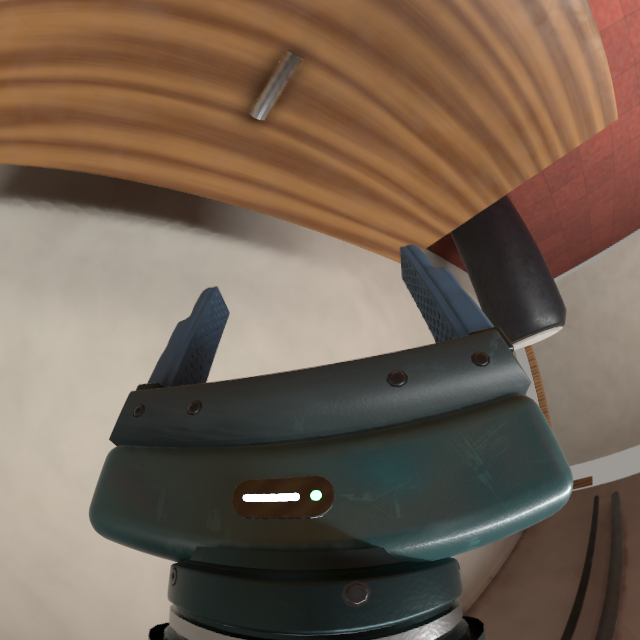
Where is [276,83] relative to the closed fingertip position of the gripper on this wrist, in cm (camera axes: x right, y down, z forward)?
(-3.9, -22.5, 6.6)

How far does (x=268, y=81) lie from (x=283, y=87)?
1.8cm

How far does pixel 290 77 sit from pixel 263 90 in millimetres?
33

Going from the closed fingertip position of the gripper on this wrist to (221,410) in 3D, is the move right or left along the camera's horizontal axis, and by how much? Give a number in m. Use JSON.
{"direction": "left", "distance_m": 0.018}

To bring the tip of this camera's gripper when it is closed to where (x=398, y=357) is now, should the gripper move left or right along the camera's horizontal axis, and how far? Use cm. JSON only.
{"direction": "right", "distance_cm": 2.5}

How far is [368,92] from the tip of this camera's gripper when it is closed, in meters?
0.276

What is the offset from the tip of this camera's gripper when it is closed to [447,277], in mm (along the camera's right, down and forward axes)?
(59, 4, -44)

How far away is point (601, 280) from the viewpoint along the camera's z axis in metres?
2.407

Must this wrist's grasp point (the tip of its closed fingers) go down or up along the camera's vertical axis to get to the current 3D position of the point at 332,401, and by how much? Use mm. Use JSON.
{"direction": "down", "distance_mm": 39}

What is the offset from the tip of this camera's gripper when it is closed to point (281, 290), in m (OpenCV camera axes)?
(-0.138, -0.089, 0.890)

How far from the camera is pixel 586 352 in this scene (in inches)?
100.15

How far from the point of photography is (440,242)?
1.990 m

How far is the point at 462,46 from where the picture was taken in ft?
0.596

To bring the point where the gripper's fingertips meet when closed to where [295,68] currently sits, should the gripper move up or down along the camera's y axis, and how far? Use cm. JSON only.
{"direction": "up", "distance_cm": 23.6}

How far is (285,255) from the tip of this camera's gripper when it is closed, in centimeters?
101.3

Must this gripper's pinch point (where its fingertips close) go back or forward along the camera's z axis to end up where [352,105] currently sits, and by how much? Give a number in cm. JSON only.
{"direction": "forward", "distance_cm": 11.9}

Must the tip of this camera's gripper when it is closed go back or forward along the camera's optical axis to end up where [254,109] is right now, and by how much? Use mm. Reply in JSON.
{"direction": "forward", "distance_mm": 94}

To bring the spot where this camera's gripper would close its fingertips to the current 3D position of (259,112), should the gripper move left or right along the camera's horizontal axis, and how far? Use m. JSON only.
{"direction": "left", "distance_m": 0.061}

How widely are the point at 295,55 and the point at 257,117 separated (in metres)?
0.086

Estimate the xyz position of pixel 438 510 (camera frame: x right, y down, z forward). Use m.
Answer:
(0.019, 0.031, 0.035)
